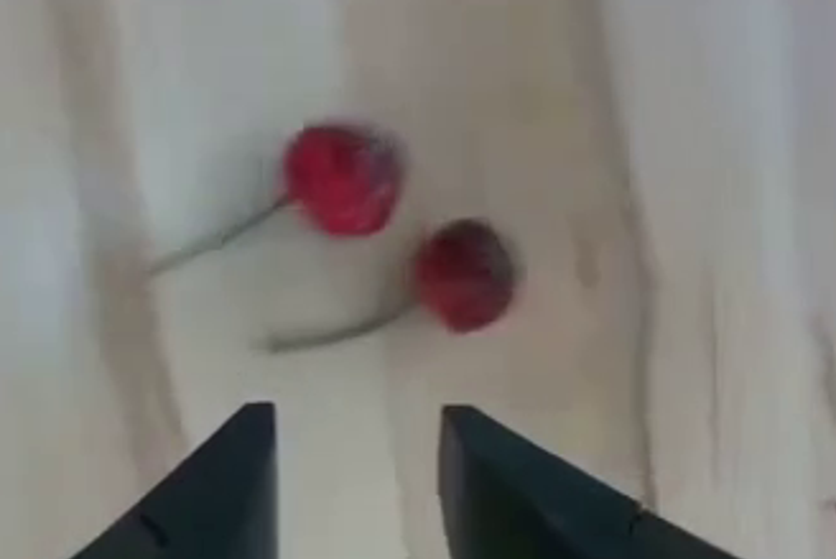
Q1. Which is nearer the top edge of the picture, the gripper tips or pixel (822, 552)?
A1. the gripper tips

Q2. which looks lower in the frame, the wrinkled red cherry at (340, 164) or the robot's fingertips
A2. the robot's fingertips

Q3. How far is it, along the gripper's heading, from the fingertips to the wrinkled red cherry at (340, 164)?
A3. 5.6 centimetres

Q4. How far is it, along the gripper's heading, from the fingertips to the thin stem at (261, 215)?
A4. 7.0 centimetres

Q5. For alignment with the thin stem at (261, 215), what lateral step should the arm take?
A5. 1.9 centimetres to the left

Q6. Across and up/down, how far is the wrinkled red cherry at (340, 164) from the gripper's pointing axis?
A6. 0.3 centimetres to the left; 2.4 centimetres up

